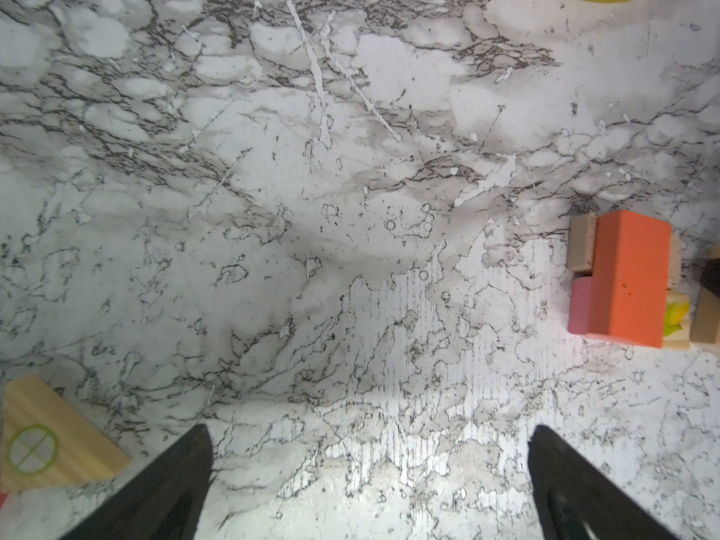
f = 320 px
1. If the tan triangular block at x=56, y=451 were nudged slightly to the right from the camera's view, would the tan triangular block at x=56, y=451 and the pink block at x=579, y=311 end up closer together or further apart?
(1) further apart
(2) closer together
2
2. Sweeping your gaze down the frame from its upper edge, which would you notice first, the tan triangular block at x=56, y=451 or the pink block at x=579, y=311?
(1) the tan triangular block
(2) the pink block
2
3. If a sheet slid horizontally across the camera's lens and covered the tan triangular block at x=56, y=451 before the pink block at x=579, y=311, which side did it come in from, left or right?
(1) left
(2) right
1
4. Suppose a haze effect is added that grows stronger toward the bottom of the picture; which of the tan triangular block at x=56, y=451 or the pink block at x=579, y=311 looks hazier?
(1) the pink block
(2) the tan triangular block
2
